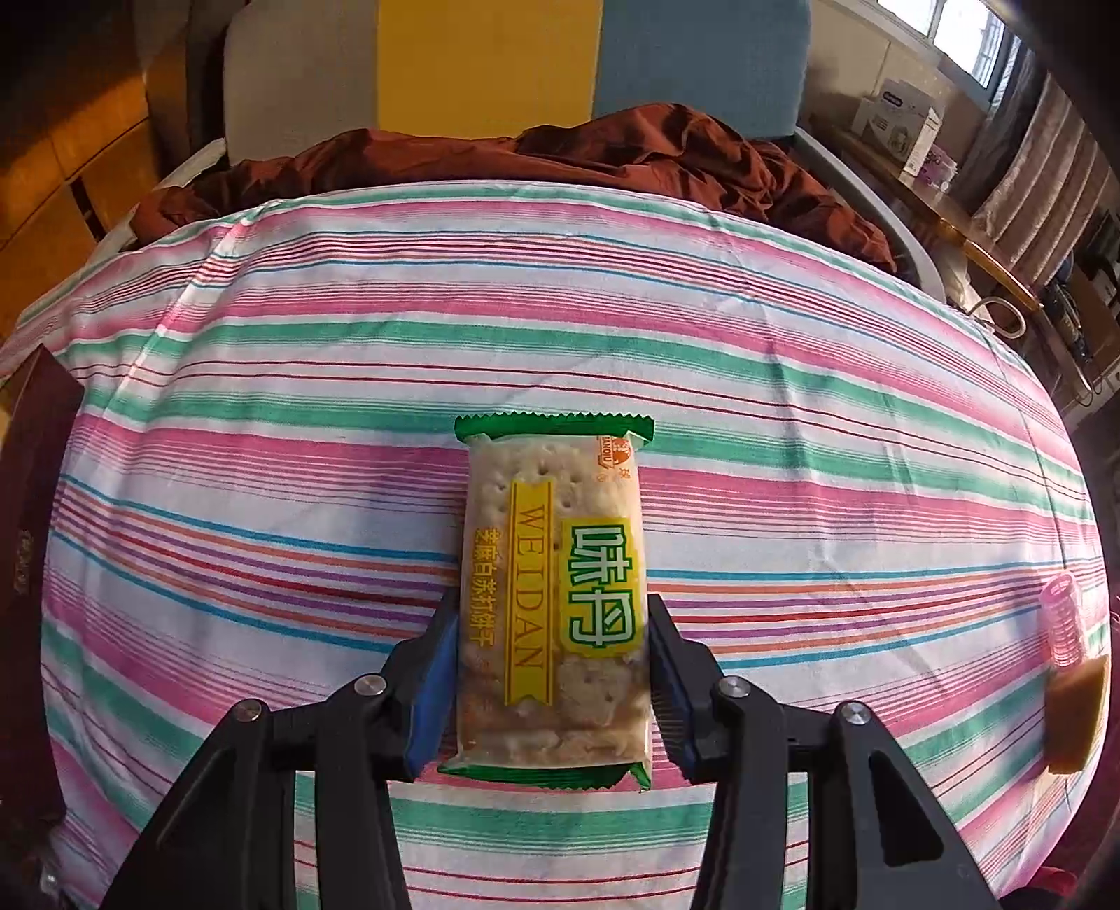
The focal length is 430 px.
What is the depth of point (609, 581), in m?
0.104
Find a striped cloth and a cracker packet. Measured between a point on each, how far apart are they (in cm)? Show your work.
Striped cloth: pixel (865, 497), depth ≈ 15.5 cm
Cracker packet: pixel (554, 649), depth ≈ 9.7 cm
Offset in the image plane ≈ 14.4 cm
Depth offset = 15.5 - 9.7 = 5.8 cm
Distance = √(offset in the image plane² + depth offset²) = √(14.4² + 5.8²) = 15.5 cm
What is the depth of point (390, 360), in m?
0.164
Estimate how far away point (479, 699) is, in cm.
9.5
